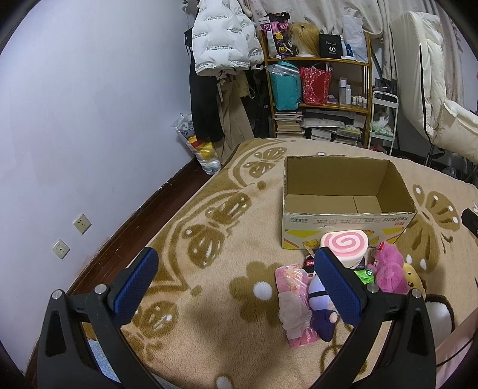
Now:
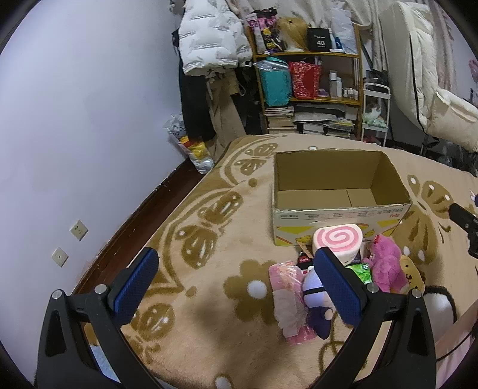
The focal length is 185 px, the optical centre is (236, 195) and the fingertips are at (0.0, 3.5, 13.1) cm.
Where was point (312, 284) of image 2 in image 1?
[318, 287]
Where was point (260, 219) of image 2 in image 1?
[267, 222]
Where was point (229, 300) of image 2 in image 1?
[234, 300]
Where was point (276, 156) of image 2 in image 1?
[287, 160]
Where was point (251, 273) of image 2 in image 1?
[257, 274]
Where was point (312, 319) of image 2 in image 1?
[316, 322]
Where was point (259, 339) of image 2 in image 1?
[262, 340]
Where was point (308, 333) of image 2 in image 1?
[311, 336]
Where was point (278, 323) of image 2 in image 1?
[282, 324]
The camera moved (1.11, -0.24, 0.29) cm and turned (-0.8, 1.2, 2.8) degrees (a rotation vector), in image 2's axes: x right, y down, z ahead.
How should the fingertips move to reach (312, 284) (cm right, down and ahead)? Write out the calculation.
Same point in image 1: (318, 287)
Lens distortion: too large to triangulate
Depth ≈ 21.3 cm
Right of the camera ≈ 10.3 cm
Down from the camera ≈ 12.0 cm
Offset = (right, down, depth) - fingertips = (10.3, 12.0, 21.3) - (0.0, 3.5, 13.1) = (10.3, 8.5, 8.2) cm
Between the fingers? no
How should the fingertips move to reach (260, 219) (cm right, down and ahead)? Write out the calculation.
Same point in image 1: (267, 222)
Lens distortion: small
With the camera's turn undone = (267, 222) rotated by (0.8, -1.2, -2.8) degrees = (264, 218)
Shift in x = 264 - 260 = 4 px, too small to triangulate
Depth ≈ 38.3 cm
Right of the camera = (x - centre x) * depth / focal length = (260 - 236) * 38.3 / 185 = 5.0 cm
Down from the camera = (y - centre y) * depth / focal length = (219 - 195) * 38.3 / 185 = 5.0 cm
Offset = (right, down, depth) - fingertips = (5.0, 5.0, 38.3) - (0.0, 3.5, 13.1) = (5.0, 1.5, 25.2) cm
Between the fingers? no
